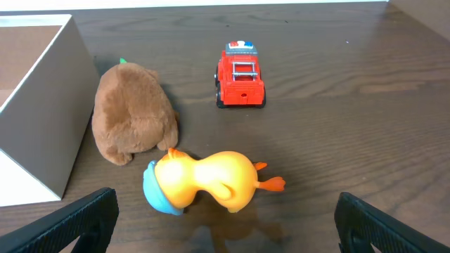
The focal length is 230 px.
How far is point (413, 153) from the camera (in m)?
0.269
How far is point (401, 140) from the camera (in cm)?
28.2
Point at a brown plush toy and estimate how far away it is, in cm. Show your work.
Location: (135, 116)
Edge pixels: (114, 66), (144, 150)
Apparent size = √((144 - 114)² + (150 - 66)²) = 89 px
Actual size ≈ 8.8 cm
Distance = focal length · actual size / apparent size = 230 · 8.8 / 89 = 22.7 cm
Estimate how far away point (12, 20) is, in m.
0.270
